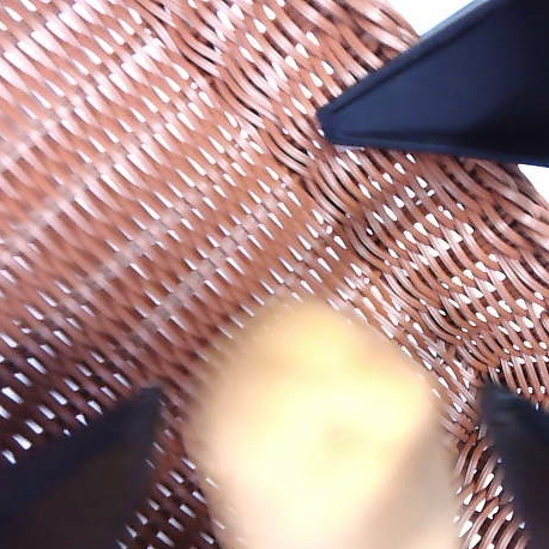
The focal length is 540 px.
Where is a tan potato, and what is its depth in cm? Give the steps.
Position in the image: (323, 454)
Endpoints: (200, 439), (441, 439)
Apparent size = 441 - 200 = 241 px
True size ≈ 8.2 cm
Depth = focal length · true size / apparent size = 540 · 8.2 / 241 = 18.4 cm
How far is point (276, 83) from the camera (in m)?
0.187
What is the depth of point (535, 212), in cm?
18.4
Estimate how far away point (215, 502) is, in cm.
19.5
